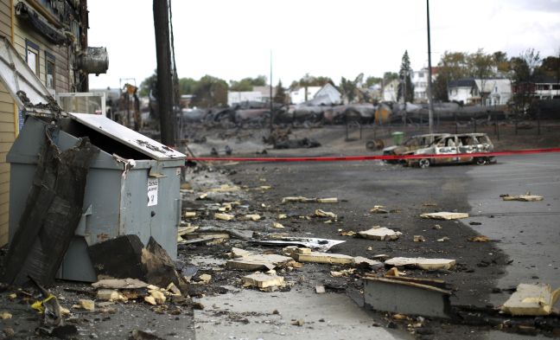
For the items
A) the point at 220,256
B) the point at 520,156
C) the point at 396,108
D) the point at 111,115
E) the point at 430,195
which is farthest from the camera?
the point at 396,108

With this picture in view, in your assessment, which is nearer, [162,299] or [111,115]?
[162,299]

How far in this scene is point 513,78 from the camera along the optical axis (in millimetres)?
63219

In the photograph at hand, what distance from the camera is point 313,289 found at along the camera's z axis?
6543 mm

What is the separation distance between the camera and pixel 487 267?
763 cm

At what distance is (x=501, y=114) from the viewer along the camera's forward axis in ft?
171

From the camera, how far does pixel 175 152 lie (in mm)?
7223

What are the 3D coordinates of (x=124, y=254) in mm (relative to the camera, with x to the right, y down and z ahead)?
(-1532, 832, 6051)

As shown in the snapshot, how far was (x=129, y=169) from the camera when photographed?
605cm

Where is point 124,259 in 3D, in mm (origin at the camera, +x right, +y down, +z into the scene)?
(-1524, 874, 6051)

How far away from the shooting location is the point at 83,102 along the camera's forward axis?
54.2ft

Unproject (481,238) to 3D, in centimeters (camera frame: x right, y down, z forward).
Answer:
(316, 107, 965)

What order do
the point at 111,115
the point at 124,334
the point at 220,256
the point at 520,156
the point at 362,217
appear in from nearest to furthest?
1. the point at 124,334
2. the point at 220,256
3. the point at 362,217
4. the point at 111,115
5. the point at 520,156

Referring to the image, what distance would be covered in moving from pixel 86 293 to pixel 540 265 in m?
5.40

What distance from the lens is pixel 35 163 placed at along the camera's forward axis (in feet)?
19.8

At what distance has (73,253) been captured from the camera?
238 inches

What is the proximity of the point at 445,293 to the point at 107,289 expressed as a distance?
310 cm

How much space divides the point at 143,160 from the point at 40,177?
3.48 feet

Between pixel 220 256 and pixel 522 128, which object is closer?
pixel 220 256

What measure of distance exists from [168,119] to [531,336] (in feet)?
33.2

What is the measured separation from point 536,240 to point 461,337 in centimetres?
522

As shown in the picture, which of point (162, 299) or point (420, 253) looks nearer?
point (162, 299)

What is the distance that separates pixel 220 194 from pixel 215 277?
35.9ft
